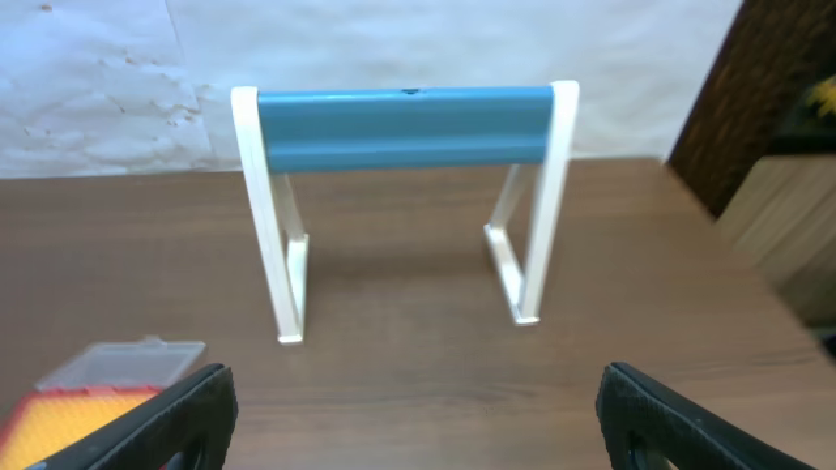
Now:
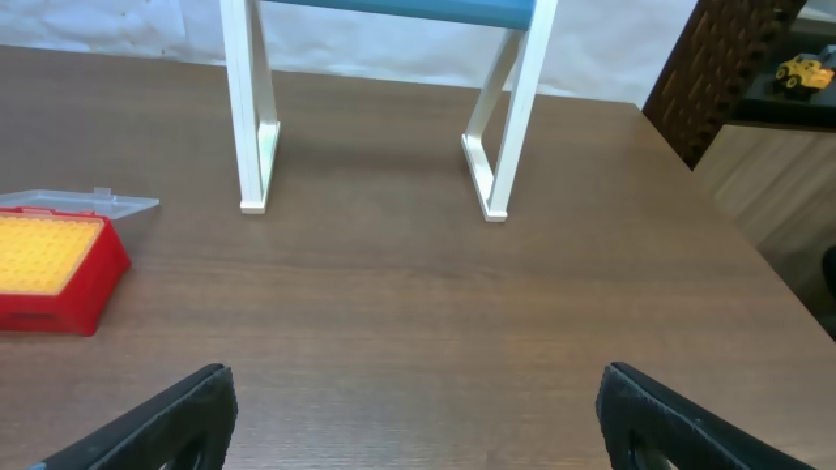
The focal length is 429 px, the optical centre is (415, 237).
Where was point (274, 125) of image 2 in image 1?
[303, 241]
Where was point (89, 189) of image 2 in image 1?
[140, 338]
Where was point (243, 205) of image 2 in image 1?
[281, 339]
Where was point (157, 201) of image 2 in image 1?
[203, 344]
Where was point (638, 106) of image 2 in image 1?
[663, 159]
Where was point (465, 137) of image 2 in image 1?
[489, 229]
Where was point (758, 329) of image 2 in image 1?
[814, 432]
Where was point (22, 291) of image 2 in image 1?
out of view
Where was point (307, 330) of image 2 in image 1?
out of view
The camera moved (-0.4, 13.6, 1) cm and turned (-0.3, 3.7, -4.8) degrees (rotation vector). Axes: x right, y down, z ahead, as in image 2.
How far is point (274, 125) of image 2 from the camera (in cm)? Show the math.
Match in image 1: (303, 241)
Lens distortion: small
Without the rotation = (303, 241) rotated by (0.3, -3.7, 4.8) degrees = (273, 228)
Shift in y = 228 - 125 = 103 px
Pixels from centre = 228 - 237 = -9 px
Depth = (focal length * move down - pixels from centre * move ahead) / shift = (429 * 13.6 - (-9) * 1) / 103 = (5834.4 - (-9)) / 103 = 5843.4 / 103 = 56.7 cm
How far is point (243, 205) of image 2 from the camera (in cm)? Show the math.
Match in image 1: (281, 339)
Lens distortion: small
Without the rotation = (281, 339) rotated by (0.3, -3.7, 4.8) degrees = (242, 326)
Shift in y = 326 - 205 = 121 px
Pixels from centre = 326 - 237 = 89 px
Depth = (focal length * move down - pixels from centre * move ahead) / shift = (429 * 13.6 - 89 * 1) / 121 = (5834.4 - 89) / 121 = 5745.4 / 121 = 47.5 cm
